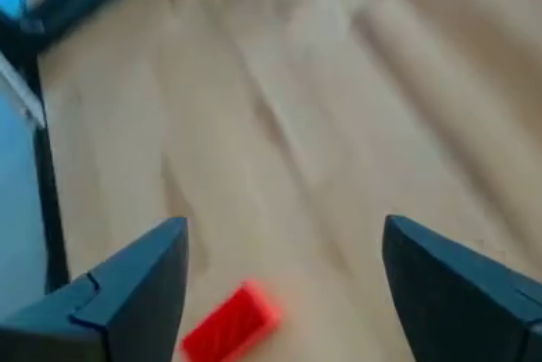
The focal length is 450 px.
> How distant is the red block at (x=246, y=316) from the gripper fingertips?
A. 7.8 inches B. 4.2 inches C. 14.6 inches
A
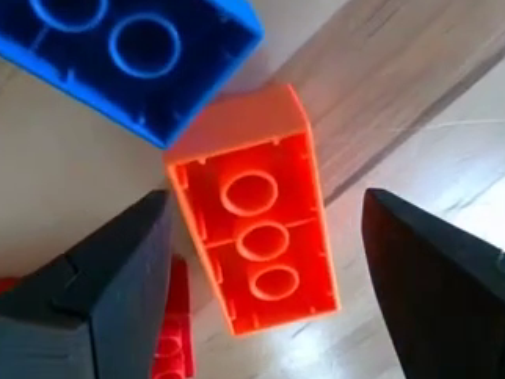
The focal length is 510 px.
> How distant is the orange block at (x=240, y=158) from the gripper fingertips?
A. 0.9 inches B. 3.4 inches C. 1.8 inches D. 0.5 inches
D
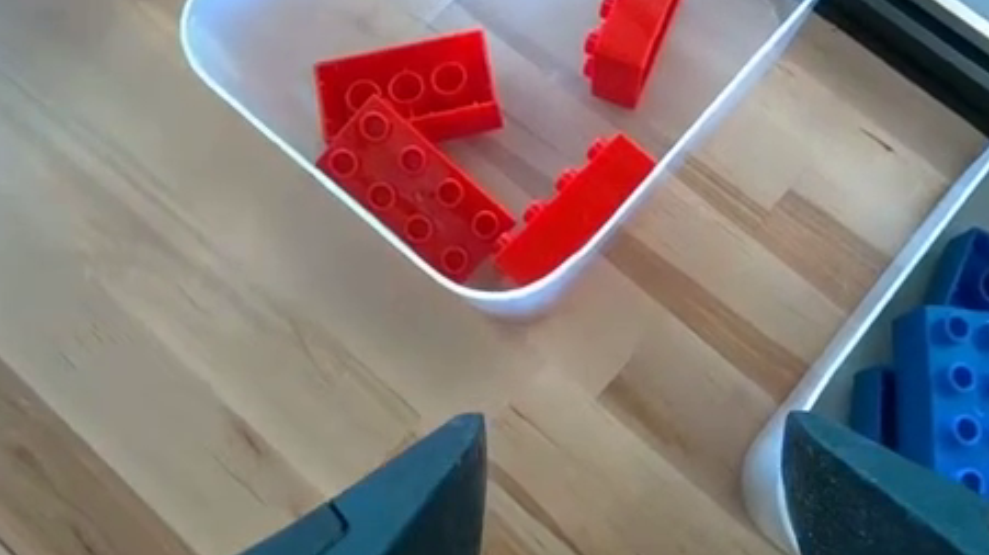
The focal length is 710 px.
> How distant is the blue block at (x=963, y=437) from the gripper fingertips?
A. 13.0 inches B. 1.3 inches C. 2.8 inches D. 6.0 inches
D
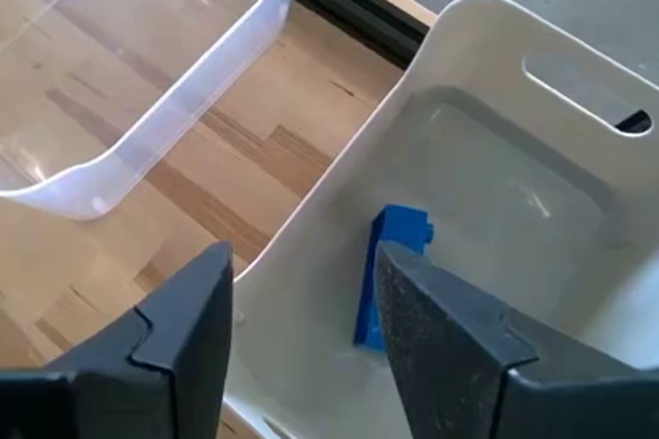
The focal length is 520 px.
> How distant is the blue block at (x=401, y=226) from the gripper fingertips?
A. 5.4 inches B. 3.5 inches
A
